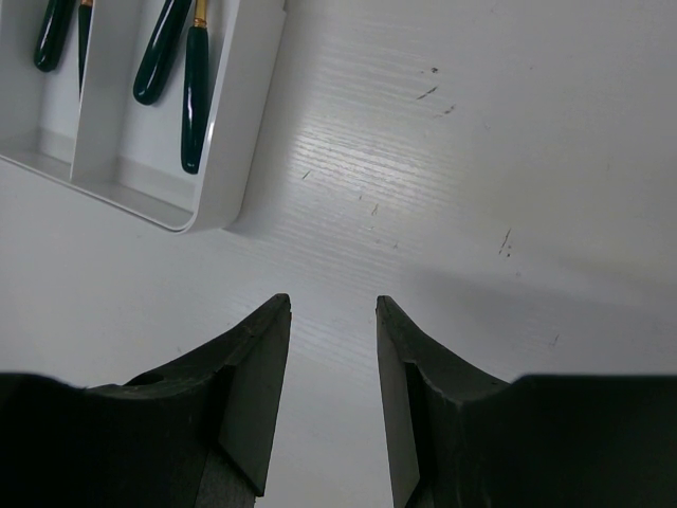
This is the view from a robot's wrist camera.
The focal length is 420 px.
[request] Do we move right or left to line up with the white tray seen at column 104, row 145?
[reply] Left
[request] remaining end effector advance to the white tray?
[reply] Around 6.0 inches
